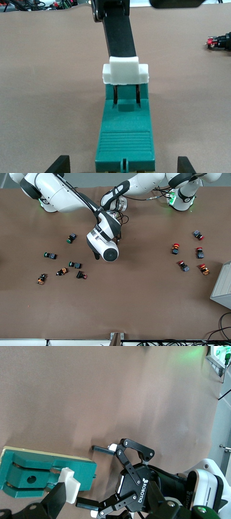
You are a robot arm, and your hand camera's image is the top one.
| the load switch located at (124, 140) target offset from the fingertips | Right 2 mm, then up 31 mm, then back 19 mm. |
